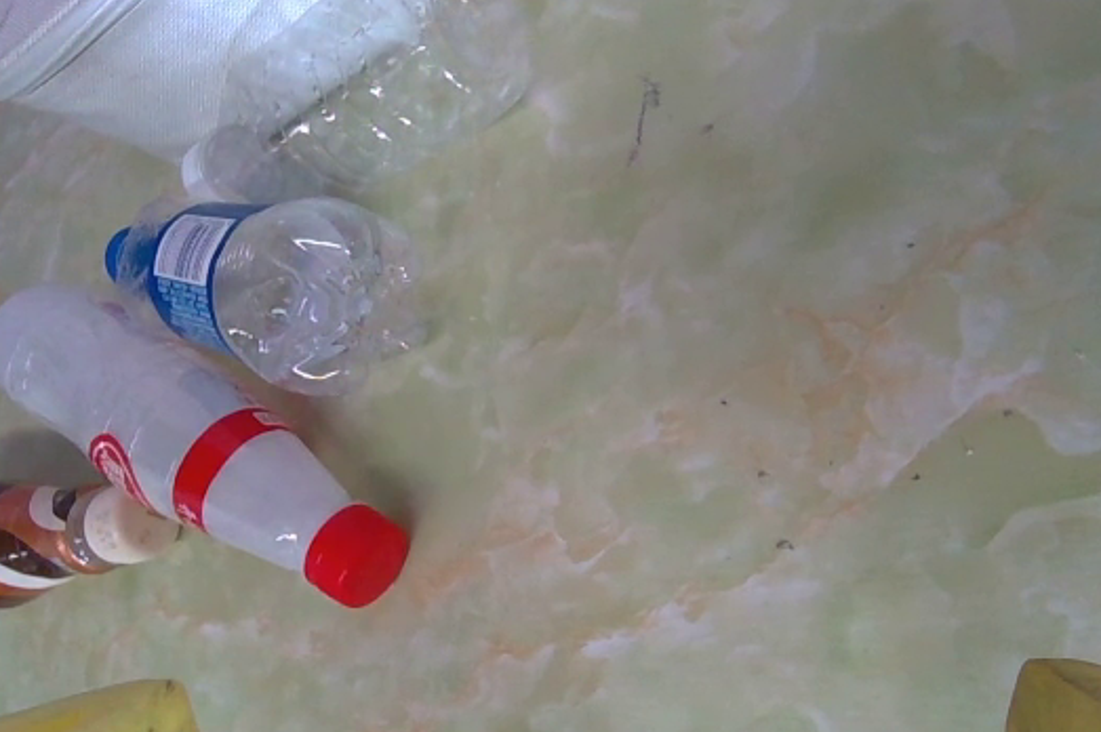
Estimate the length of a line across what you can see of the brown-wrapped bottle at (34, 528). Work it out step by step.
True span ≈ 4.5 cm
Endpoints: (28, 486), (44, 592)
Apparent span = √((44 − 28)² + (592 − 486)²) = 107 px
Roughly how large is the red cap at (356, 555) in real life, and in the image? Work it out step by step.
True span ≈ 3.0 cm
Endpoints: (329, 596), (383, 515)
Apparent span = √((383 − 329)² + (596 − 515)²) = 97 px
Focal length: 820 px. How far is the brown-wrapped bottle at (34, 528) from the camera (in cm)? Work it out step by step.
Distance from the camera = focal length × true span / apparent span = 820 × 4.5 / 107 = 34.5 cm
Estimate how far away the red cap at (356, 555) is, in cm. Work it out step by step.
Distance from the camera = focal length × true span / apparent span = 820 × 3.0 / 97 = 25.4 cm
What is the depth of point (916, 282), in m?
0.205
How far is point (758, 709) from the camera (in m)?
0.210
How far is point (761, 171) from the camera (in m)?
0.231
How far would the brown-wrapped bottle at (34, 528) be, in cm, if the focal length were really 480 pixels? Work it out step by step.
Distance from the camera = focal length × true span / apparent span = 480 × 4.5 / 107 = 20.2 cm
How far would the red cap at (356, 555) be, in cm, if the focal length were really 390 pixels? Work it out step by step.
Distance from the camera = focal length × true span / apparent span = 390 × 3.0 / 97 = 12.1 cm
